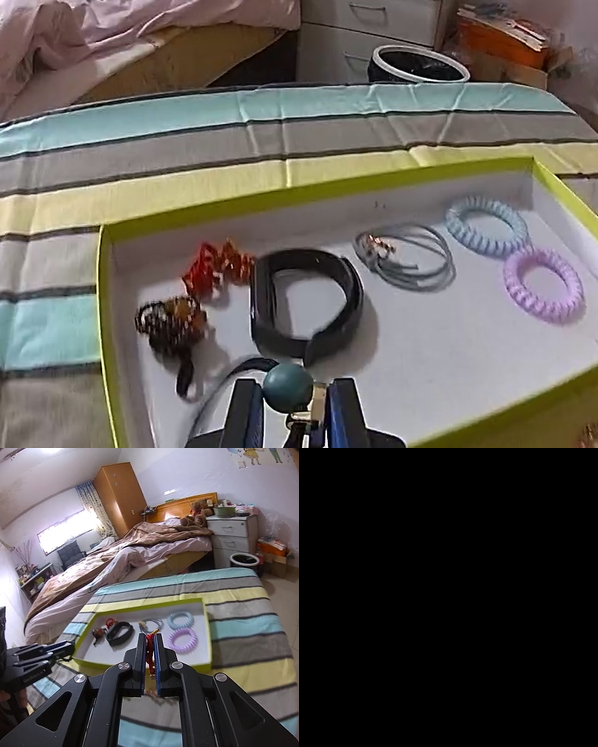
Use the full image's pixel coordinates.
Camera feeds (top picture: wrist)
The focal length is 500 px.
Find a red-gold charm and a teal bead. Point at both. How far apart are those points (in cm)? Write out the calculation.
Red-gold charm: at (215, 265), depth ≈ 25.4 cm
Teal bead: at (290, 387), depth ≈ 12.1 cm
Difference in the image plane ≈ 5.0 cm
Depth difference = 25.4 − 12.1 = 13.3 cm
Straight-line distance = √(difference in the image plane² + depth difference²) = √(5.0² + 13.3²) = 14.2 cm
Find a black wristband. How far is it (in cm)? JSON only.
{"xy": [305, 302], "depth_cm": 25.0}
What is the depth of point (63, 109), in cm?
37.7
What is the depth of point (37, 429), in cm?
18.7
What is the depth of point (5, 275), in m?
0.250
